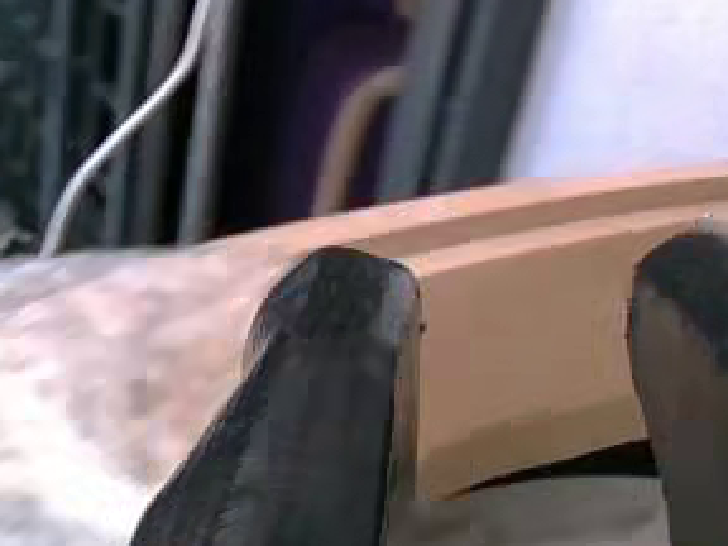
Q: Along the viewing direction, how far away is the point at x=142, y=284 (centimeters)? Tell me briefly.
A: Along the camera's viewing axis, the point at x=142, y=284 is 25.4 cm out.
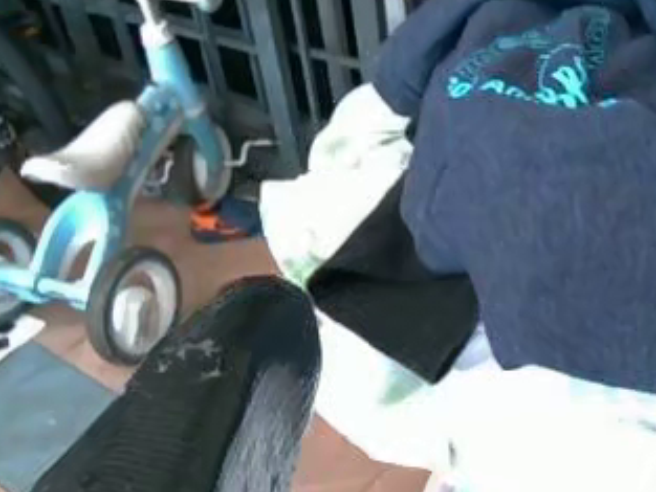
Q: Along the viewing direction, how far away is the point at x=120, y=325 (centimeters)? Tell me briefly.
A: Along the camera's viewing axis, the point at x=120, y=325 is 121.6 cm out.
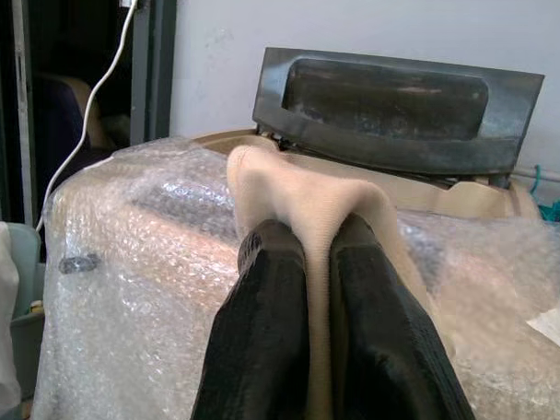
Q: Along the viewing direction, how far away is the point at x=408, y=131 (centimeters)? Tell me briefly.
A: Along the camera's viewing axis, the point at x=408, y=131 is 59.2 cm out.
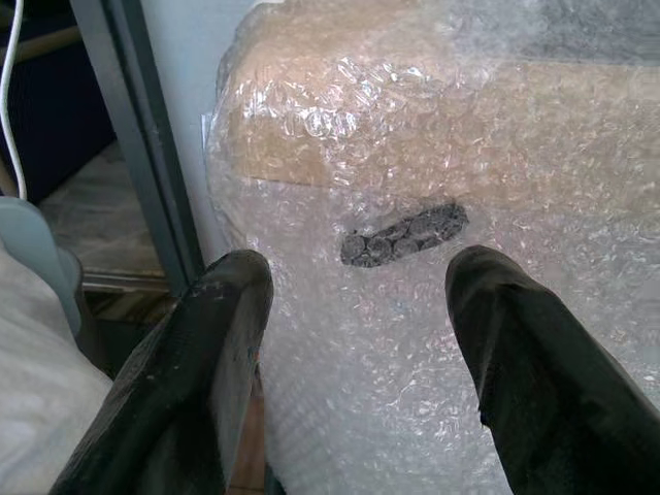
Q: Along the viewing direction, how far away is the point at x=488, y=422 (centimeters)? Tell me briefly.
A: Along the camera's viewing axis, the point at x=488, y=422 is 8.1 cm out.
